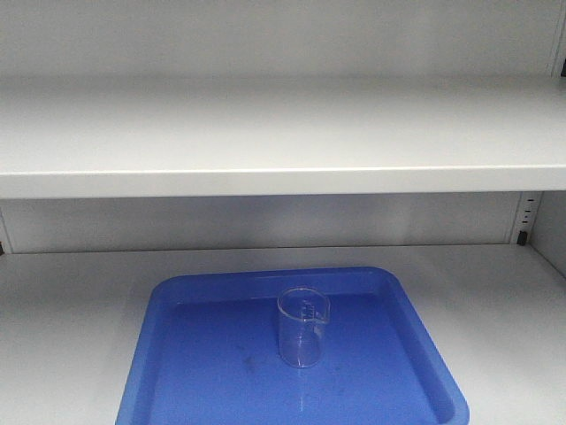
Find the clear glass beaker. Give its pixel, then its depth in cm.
(301, 334), 53.1 cm
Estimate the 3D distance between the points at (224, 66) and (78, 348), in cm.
41.4
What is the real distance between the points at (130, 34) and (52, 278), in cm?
37.3
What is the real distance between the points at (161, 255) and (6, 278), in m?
0.22
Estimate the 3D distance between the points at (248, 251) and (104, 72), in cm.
34.4
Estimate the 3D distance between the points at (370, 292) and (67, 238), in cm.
49.6
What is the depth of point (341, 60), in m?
0.62
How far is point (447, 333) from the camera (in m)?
0.55
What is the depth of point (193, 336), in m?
0.54
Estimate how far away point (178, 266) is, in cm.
68.0
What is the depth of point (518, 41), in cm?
61.2
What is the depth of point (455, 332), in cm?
55.1
